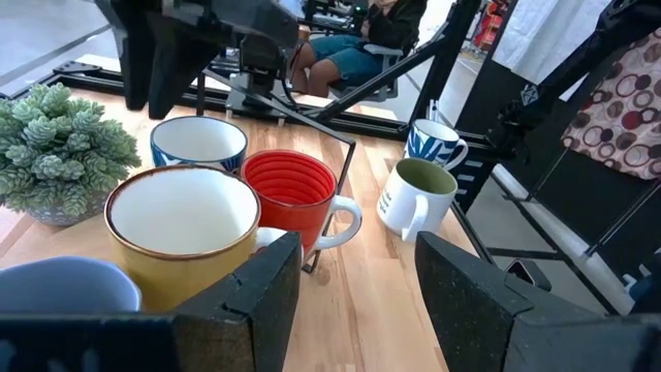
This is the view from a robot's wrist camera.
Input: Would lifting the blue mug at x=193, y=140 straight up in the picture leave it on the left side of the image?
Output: yes
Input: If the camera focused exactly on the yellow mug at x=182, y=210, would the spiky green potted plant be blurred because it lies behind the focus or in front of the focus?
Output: behind the focus
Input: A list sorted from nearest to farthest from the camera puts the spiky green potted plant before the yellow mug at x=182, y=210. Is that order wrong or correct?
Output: wrong
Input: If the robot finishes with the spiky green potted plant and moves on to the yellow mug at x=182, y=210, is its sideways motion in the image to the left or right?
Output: right
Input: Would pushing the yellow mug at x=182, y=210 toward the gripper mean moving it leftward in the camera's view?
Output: no
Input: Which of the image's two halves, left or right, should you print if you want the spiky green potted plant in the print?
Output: left
